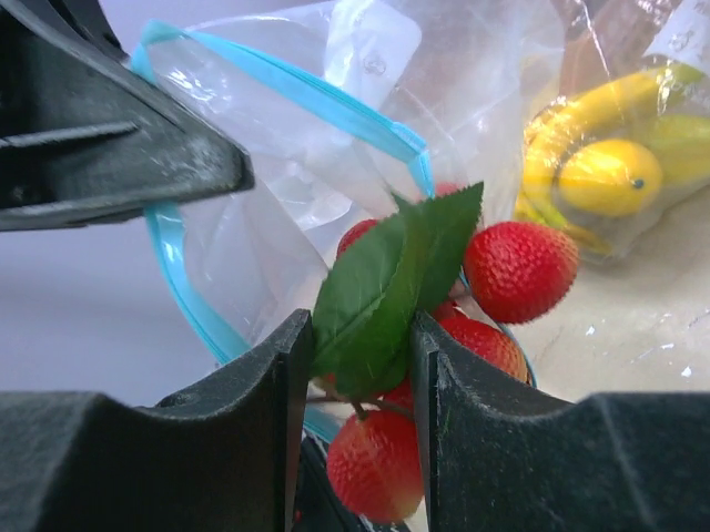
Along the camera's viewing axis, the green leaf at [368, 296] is 13cm out.
